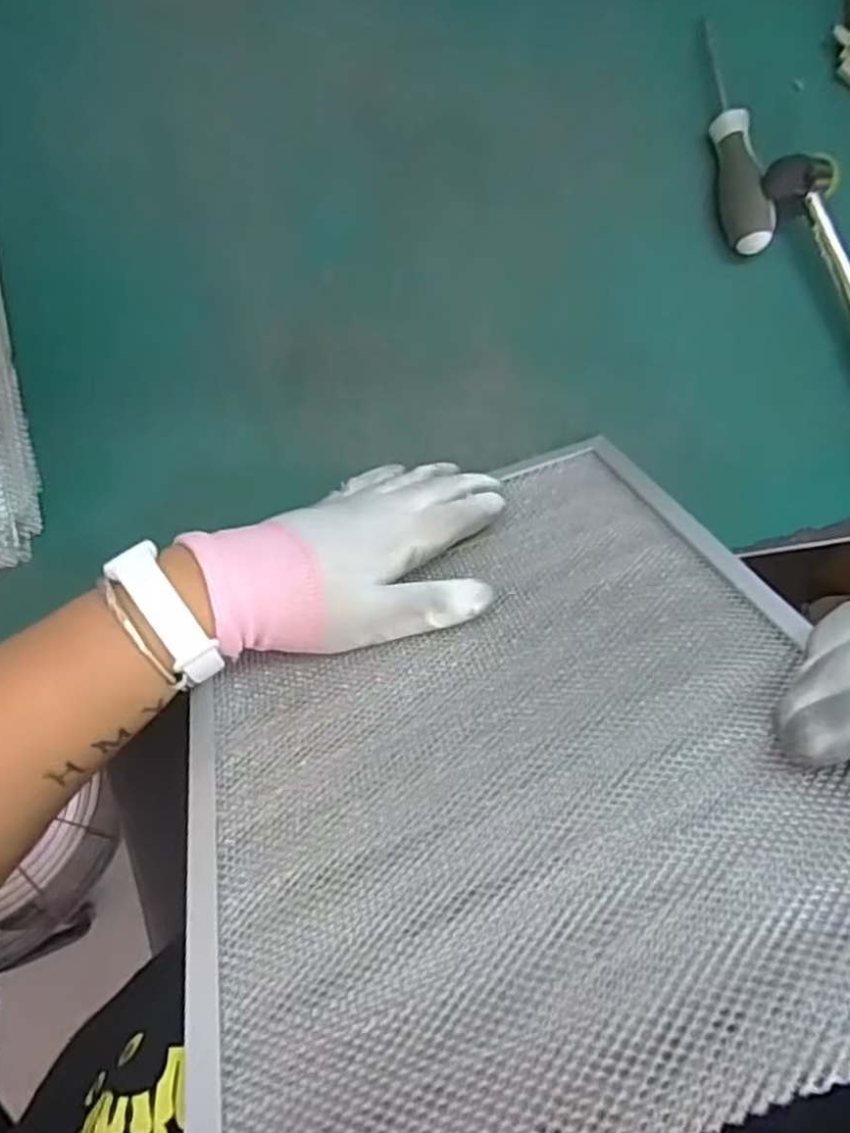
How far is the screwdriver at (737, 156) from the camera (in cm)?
46.1
